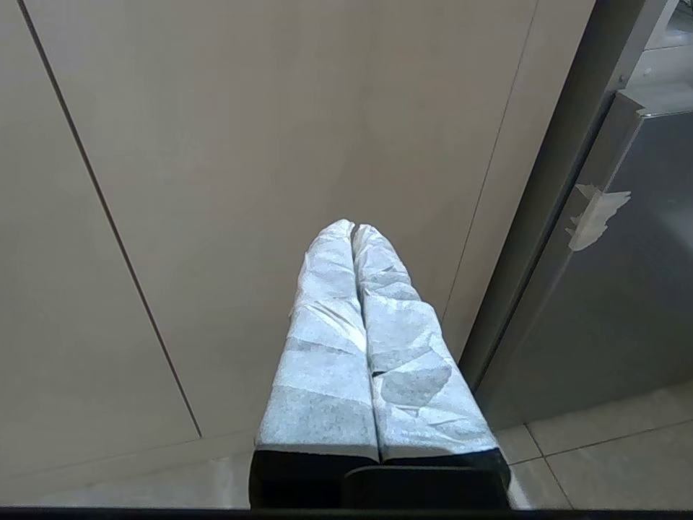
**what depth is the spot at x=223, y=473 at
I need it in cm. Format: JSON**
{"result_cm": 102}

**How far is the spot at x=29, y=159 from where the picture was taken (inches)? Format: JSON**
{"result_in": 17}

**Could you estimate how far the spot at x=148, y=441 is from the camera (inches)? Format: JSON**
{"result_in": 36}

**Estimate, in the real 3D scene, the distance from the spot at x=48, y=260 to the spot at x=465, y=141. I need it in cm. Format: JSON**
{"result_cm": 51}

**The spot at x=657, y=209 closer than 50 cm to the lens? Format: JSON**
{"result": false}

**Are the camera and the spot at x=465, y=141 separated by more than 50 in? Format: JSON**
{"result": false}

